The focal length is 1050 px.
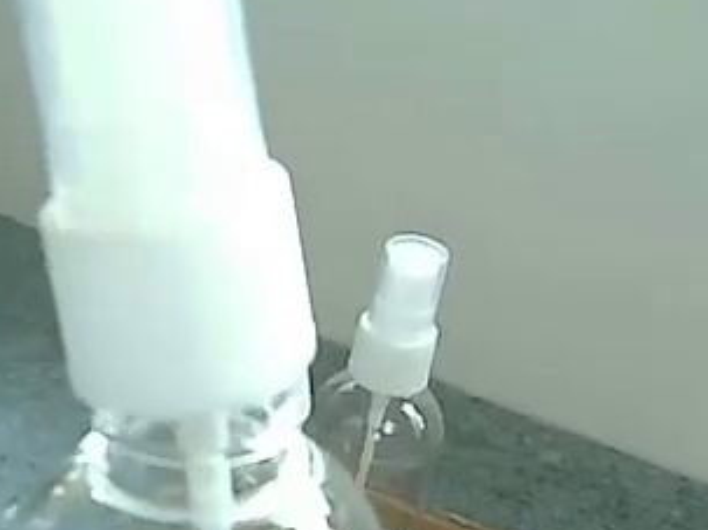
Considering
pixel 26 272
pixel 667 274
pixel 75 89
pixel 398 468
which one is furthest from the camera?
pixel 26 272

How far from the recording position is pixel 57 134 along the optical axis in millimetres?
85

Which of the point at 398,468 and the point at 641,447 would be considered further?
the point at 641,447

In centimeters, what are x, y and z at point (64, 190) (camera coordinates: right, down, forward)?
(-2.4, -0.6, 8.6)

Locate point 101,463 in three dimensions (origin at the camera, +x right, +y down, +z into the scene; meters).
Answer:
(-0.024, 0.019, 0.099)

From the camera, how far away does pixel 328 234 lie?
0.523 m

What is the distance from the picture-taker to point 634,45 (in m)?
0.444

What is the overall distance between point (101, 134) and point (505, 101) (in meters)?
0.401

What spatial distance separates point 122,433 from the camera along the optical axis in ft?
0.313

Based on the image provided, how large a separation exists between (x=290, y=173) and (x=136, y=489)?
430 mm

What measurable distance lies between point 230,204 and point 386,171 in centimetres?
41.7

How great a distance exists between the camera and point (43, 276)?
0.539 metres

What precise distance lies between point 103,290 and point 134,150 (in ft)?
0.041

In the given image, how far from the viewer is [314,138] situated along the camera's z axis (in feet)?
1.675

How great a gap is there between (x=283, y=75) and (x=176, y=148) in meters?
0.432

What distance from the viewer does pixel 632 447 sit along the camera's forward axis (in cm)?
49.4

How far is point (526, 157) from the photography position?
475mm

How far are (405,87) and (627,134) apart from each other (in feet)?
0.319

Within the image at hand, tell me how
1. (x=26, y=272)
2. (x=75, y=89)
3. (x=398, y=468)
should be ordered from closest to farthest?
(x=75, y=89)
(x=398, y=468)
(x=26, y=272)

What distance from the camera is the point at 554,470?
0.466m

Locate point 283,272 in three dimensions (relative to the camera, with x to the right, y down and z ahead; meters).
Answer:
(-0.006, 0.001, 0.093)

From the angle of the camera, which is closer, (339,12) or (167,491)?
(167,491)

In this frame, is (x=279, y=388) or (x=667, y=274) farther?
(x=667, y=274)
